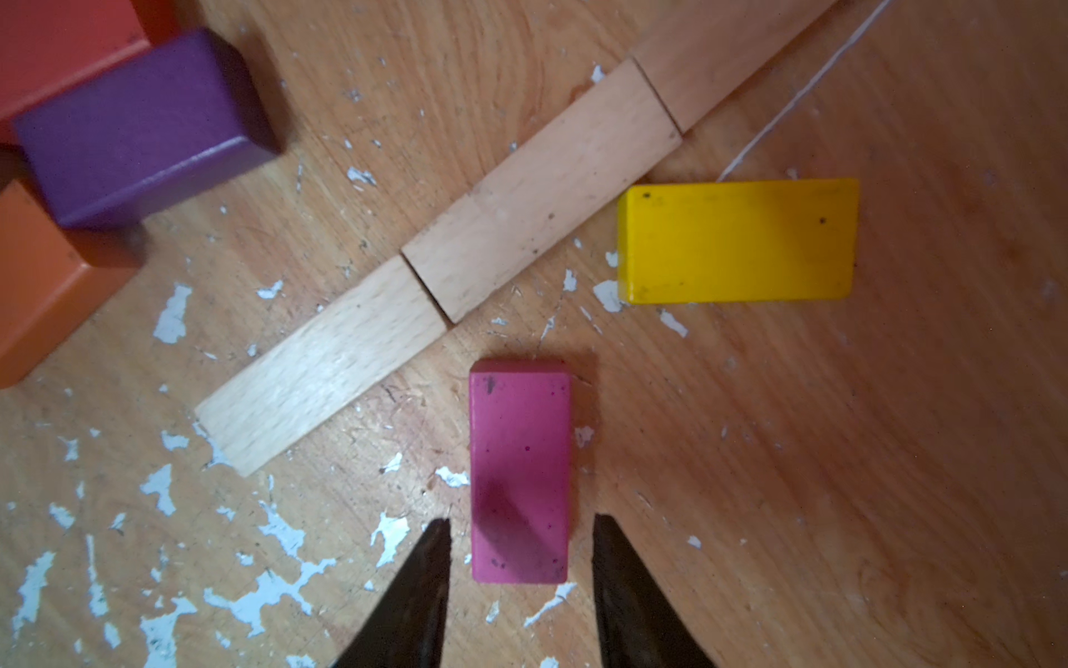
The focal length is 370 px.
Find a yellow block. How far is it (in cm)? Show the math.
Location: (713, 242)
Endpoints: (619, 245), (855, 238)
Size in the image = sqrt((855 - 619)^2 + (245 - 238)^2) = 236 px
Physical size: about 6.1 cm
Depth = focal length * physical size / size in the image = 370 * 6.1 / 236 = 9.6 cm
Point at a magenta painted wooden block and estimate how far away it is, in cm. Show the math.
Location: (520, 393)
Endpoints: (471, 472), (569, 470)
Size in the image = sqrt((569 - 471)^2 + (472 - 470)^2) = 98 px
Physical size: about 2.6 cm
Depth = focal length * physical size / size in the image = 370 * 2.6 / 98 = 9.8 cm
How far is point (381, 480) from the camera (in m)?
0.126
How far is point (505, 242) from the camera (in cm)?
10.2
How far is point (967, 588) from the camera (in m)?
0.124
